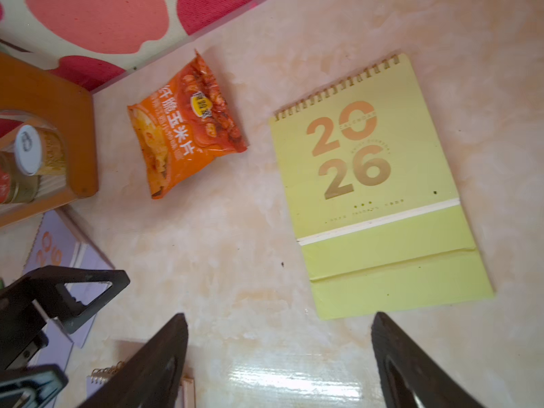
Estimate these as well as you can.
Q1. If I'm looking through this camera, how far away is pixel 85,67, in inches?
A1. 16.2 inches

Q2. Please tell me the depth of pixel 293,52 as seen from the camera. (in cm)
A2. 26.9 centimeters

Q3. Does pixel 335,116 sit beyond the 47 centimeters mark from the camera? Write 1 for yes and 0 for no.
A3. 0

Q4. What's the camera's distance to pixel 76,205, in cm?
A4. 43.5 centimeters

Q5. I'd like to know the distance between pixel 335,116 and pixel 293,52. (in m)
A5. 0.098 meters

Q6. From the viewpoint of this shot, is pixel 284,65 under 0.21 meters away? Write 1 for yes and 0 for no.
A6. 0

